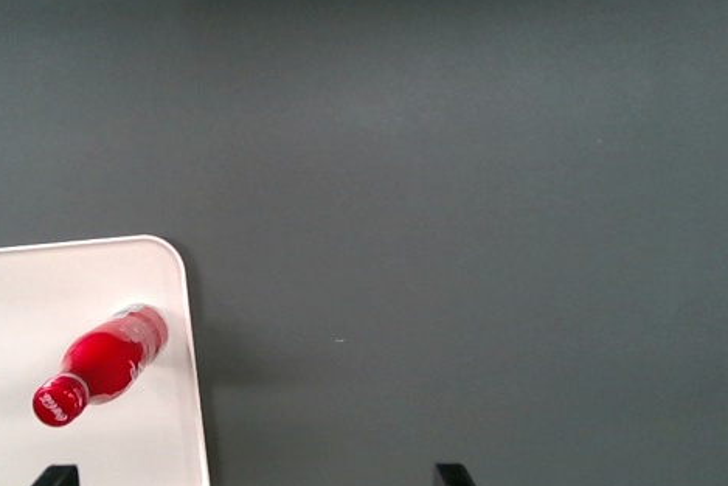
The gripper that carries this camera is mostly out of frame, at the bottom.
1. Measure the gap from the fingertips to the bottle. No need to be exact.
28 centimetres
